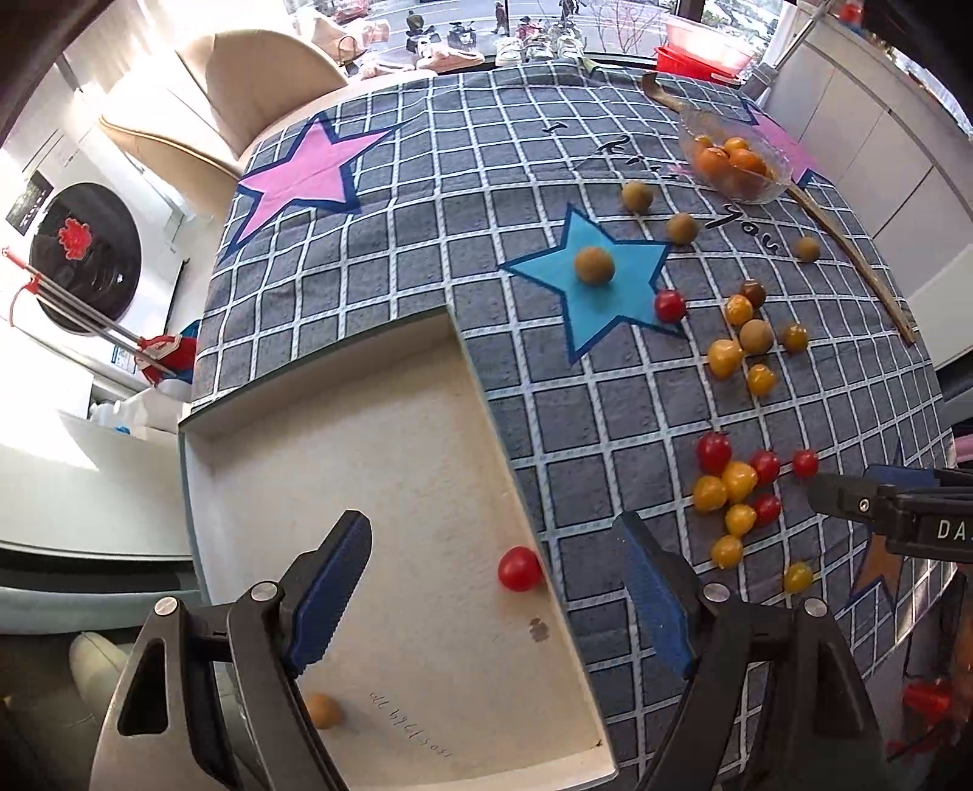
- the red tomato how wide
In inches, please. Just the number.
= 0.9
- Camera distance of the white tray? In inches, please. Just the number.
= 8.6
